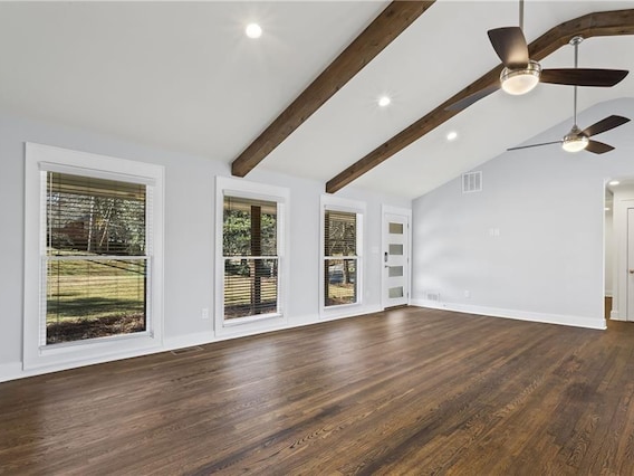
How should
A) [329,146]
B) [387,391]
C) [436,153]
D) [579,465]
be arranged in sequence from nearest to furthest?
[579,465] → [387,391] → [329,146] → [436,153]

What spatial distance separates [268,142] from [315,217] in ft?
6.52

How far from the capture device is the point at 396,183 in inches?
268

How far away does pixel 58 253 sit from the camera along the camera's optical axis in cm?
370

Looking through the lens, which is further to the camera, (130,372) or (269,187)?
(269,187)

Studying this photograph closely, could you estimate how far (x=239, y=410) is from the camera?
2750 millimetres

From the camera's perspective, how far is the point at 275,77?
3.52 metres

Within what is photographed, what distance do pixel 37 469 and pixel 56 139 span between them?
2971 mm

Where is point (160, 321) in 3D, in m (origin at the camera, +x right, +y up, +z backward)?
(-1.84, -0.98, -4.26)

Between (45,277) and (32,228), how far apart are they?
1.62 ft

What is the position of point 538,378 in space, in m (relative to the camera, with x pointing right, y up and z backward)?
(2.17, -1.37, -3.37)

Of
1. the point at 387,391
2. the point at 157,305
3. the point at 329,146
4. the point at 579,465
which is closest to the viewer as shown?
the point at 579,465

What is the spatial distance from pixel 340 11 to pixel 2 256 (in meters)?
3.73

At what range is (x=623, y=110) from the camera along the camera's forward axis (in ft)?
17.3

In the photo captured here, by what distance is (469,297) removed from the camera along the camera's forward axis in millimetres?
6894

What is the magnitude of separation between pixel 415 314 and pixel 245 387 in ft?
14.1

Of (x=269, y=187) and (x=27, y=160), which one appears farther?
(x=269, y=187)

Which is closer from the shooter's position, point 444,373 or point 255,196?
point 444,373

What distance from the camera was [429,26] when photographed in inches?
132

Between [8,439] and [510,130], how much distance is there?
6.95m

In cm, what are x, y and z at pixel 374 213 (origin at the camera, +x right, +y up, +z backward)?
(114, 47, -695)

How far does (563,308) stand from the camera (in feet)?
18.9

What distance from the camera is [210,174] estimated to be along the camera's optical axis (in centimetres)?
473
